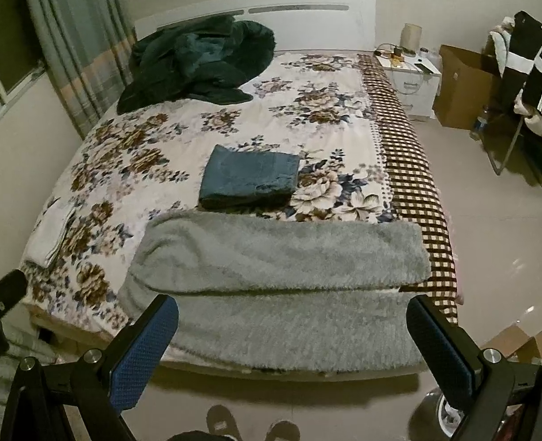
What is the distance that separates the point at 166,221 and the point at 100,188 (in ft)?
1.378

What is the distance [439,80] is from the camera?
1284 millimetres

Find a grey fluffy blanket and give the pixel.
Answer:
(281, 272)

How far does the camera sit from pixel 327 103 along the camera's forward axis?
43.06 inches

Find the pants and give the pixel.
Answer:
(250, 177)

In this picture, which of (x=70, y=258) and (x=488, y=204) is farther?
(x=488, y=204)

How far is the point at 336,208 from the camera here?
76.9cm

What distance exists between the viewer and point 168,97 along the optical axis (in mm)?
1302

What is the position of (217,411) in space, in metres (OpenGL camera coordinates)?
(-0.245, -0.819, -0.953)

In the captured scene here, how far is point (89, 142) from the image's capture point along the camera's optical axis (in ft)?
3.878

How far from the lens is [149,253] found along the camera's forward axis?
0.759 meters

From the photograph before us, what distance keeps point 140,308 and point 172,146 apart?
652 millimetres

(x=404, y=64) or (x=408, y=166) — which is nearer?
(x=408, y=166)

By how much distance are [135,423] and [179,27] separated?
217.1cm

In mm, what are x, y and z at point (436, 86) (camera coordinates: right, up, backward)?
(1009, 831, -1321)

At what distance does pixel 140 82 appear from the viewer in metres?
1.304

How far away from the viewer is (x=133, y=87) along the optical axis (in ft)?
4.375

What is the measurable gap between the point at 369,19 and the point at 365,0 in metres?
0.139

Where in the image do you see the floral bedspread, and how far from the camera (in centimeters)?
(139,148), 106.7 centimeters
